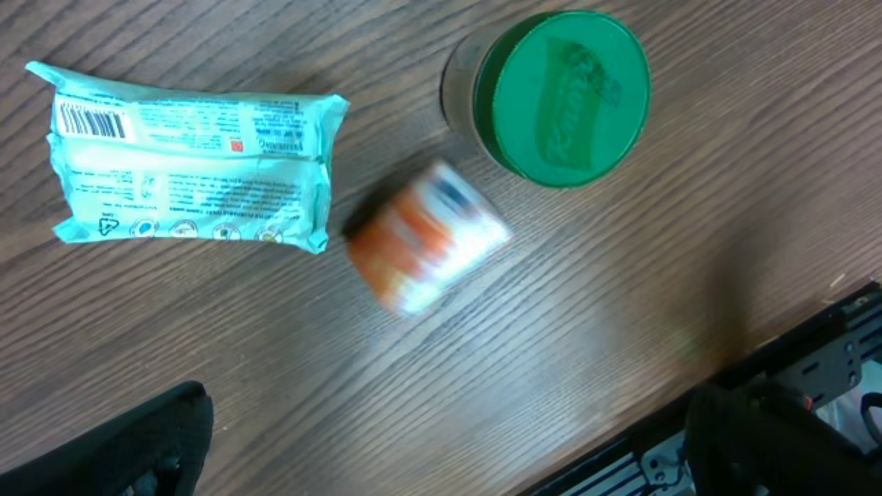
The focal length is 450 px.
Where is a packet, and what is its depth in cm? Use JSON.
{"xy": [185, 164], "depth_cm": 20.6}
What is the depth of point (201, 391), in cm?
9.3
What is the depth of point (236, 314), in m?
0.262
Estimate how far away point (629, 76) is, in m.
0.171
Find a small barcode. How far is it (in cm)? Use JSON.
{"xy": [87, 121], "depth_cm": 19.1}
